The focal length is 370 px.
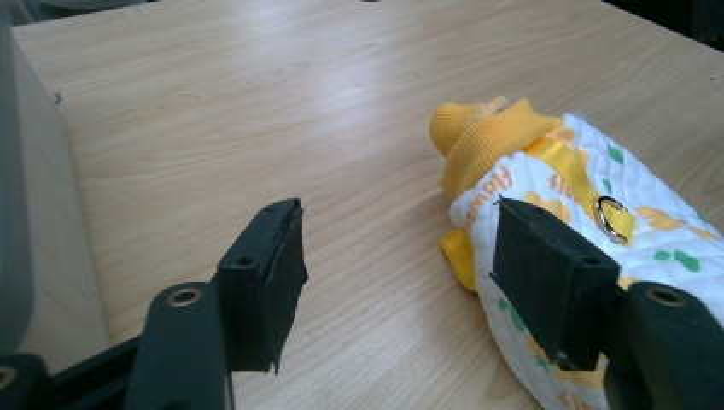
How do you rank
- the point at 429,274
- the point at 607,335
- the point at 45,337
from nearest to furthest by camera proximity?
the point at 607,335 < the point at 45,337 < the point at 429,274

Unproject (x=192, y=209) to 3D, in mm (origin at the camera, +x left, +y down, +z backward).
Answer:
(103, 2, -224)

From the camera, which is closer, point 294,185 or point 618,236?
point 618,236

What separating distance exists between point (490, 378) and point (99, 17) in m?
0.461

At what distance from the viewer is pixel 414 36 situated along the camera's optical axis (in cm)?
37.2

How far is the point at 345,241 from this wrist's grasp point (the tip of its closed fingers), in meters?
0.105

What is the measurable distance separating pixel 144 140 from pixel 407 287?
8.16 inches

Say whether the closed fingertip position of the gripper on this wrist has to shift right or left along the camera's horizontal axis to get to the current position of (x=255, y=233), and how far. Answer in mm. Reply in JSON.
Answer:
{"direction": "left", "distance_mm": 33}

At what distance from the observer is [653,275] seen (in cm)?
13.6

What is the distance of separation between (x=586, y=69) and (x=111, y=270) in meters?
0.413

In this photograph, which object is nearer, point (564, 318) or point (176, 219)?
point (564, 318)

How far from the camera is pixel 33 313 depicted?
0.102 m

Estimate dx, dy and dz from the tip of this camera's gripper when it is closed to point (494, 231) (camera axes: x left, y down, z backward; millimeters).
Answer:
(-39, 2, -24)

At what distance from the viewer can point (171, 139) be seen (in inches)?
10.31

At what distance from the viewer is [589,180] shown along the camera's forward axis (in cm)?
16.9

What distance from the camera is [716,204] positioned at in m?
0.247

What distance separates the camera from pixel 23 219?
4.61 inches

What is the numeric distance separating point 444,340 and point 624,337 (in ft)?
0.405

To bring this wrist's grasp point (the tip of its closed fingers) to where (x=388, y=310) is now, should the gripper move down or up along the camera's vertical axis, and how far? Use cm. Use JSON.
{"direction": "down", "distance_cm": 4.6}

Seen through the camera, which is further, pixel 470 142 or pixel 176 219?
pixel 176 219

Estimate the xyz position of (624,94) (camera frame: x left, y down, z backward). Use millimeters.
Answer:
(-232, -98, -325)

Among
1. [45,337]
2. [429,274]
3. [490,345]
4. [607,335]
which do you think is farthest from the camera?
[429,274]

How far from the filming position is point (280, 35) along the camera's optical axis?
0.360m

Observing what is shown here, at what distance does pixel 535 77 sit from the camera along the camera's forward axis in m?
0.335

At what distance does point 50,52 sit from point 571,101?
0.455 m

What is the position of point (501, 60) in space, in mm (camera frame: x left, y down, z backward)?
(-132, -138, -351)

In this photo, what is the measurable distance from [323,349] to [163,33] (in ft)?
1.114
